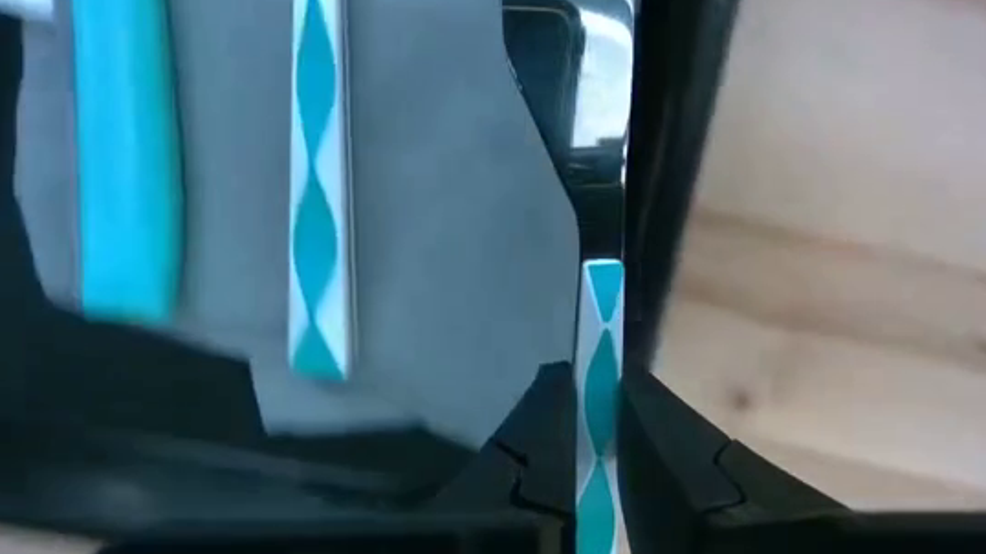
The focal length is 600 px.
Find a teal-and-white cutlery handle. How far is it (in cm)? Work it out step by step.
Pixel: (323, 336)
Endpoints: (290, 175), (349, 175)
Size in pixels = 349 − 290 = 59 px
Actual size ≈ 1.4 cm
Distance = focal length × actual size / size in pixels = 600 × 1.4 / 59 = 14.2 cm
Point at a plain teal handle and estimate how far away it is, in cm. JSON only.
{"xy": [127, 127], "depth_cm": 13.5}
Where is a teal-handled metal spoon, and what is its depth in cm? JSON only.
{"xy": [567, 6], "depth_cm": 9.9}
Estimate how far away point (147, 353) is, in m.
0.164
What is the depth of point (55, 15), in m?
0.135
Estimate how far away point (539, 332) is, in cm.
15.4
